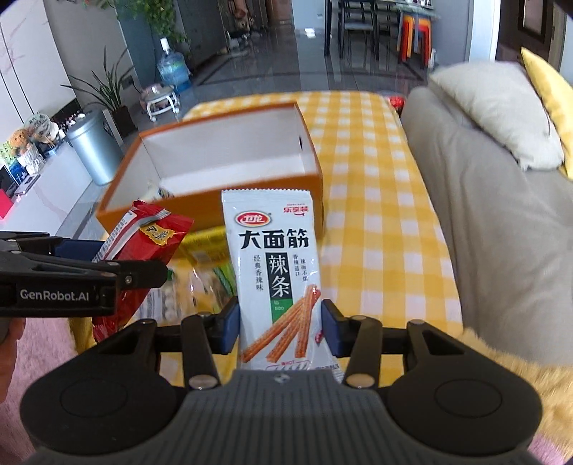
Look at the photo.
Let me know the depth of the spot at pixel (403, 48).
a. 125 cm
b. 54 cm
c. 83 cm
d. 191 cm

d

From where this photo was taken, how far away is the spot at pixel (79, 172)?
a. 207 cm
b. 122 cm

b

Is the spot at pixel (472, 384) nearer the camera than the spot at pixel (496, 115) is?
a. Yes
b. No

a

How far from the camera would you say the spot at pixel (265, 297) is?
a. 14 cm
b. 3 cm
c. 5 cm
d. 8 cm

a

